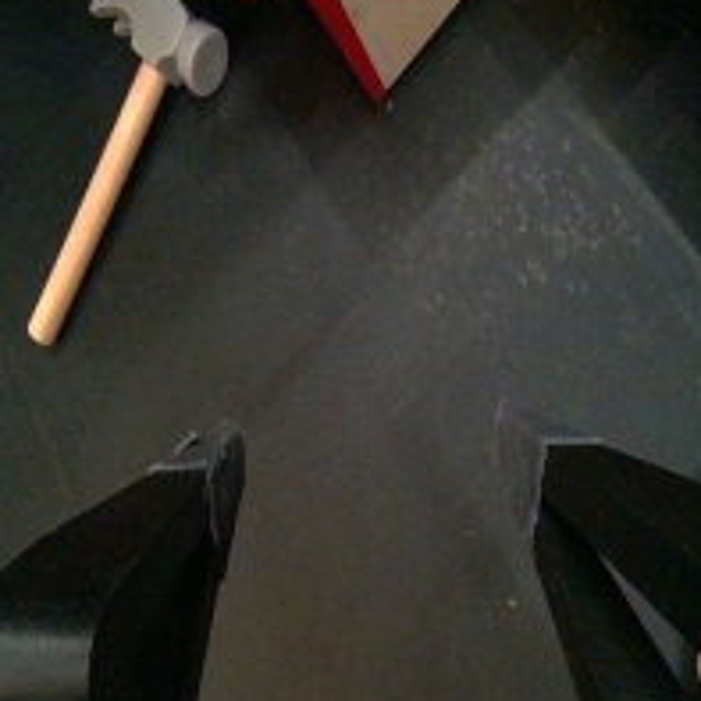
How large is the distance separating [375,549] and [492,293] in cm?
9.6

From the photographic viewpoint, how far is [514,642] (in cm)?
21.7

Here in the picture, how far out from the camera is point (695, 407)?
0.678ft

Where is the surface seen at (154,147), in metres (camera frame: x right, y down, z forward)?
(-0.110, -0.085, 0.314)

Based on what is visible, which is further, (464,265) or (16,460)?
(16,460)

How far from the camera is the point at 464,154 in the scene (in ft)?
0.820

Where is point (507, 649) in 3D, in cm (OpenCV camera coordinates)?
(6.2, 8.9, 21.8)

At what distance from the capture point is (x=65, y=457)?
0.309 m

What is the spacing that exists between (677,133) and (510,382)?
9.7 cm

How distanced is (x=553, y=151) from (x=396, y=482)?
0.124 metres

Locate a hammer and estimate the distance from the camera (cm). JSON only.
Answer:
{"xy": [126, 129], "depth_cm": 30.3}

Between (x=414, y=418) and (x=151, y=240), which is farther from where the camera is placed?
(x=151, y=240)

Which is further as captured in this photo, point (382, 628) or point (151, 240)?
point (151, 240)

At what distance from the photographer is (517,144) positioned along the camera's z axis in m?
0.242

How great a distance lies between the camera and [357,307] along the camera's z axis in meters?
0.258

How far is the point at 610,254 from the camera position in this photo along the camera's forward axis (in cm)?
22.4

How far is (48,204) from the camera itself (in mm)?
339

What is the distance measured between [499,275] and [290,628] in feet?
0.490
